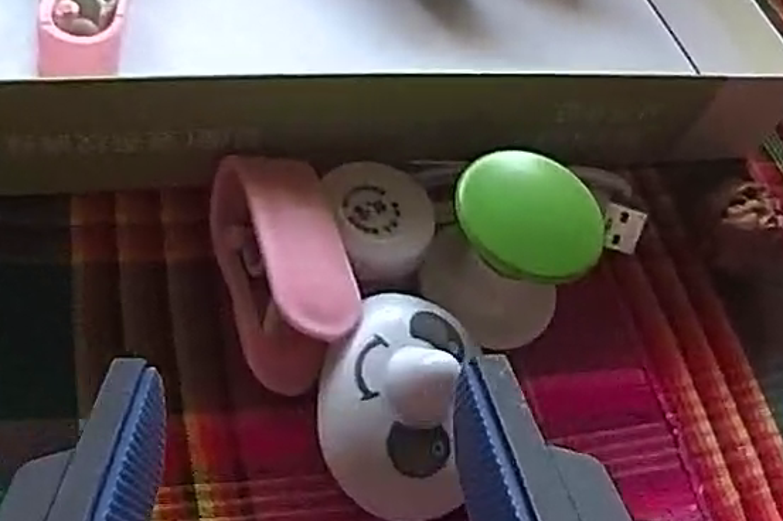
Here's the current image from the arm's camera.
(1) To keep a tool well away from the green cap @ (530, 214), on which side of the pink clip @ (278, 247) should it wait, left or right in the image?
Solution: Left.
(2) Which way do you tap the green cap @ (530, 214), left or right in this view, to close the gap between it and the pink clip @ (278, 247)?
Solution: Left.
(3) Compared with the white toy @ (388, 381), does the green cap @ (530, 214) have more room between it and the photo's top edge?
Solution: No.
